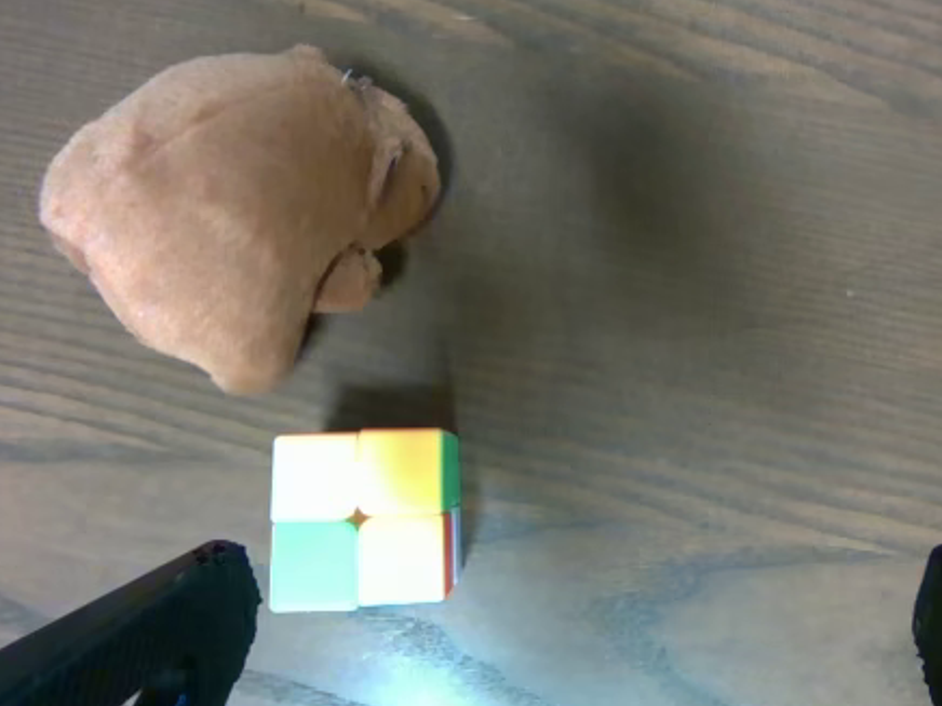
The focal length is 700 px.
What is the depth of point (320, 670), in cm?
23.9
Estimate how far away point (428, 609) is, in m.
0.245
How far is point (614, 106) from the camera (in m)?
0.286
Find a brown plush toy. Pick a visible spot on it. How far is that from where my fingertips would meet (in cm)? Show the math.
Where the fingertips would meet: at (569, 582), depth ≈ 9.5 cm
Brown plush toy: at (232, 191), depth ≈ 18.5 cm
Ahead = object depth - fingertip depth = 18.5 - 9.5 = 9.0 cm
Right of the fingertips ≈ -9.0 cm
Down from the fingertips ≈ -7.2 cm
Distance = sqrt(ahead^2 + right^2 + down^2) = sqrt(9.0^2 + (-9.0)^2 + (-7.2)^2) = 14.6 cm
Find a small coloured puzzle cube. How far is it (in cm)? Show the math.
Location: (366, 484)
Edges: (365, 430), (365, 605)
Span in pixels = 605 - 430 = 175 px
Real span ≈ 4.9 cm
Depth = focal length * real span / span in pixels = 700 * 4.9 / 175 = 19.6 cm
